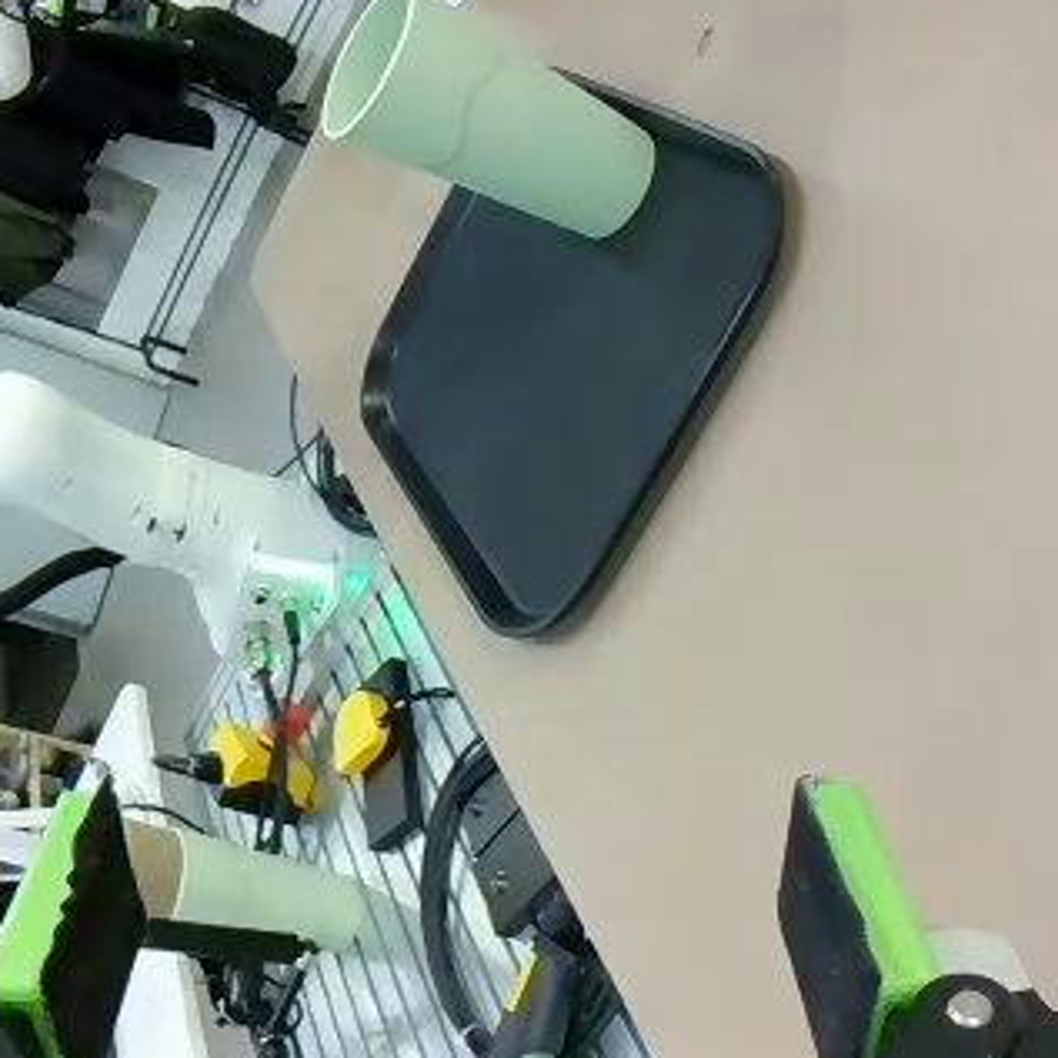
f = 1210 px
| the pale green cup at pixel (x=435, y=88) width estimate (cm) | 7 |
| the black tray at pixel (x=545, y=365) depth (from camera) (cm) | 65 |
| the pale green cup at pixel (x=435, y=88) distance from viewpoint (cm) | 54 |
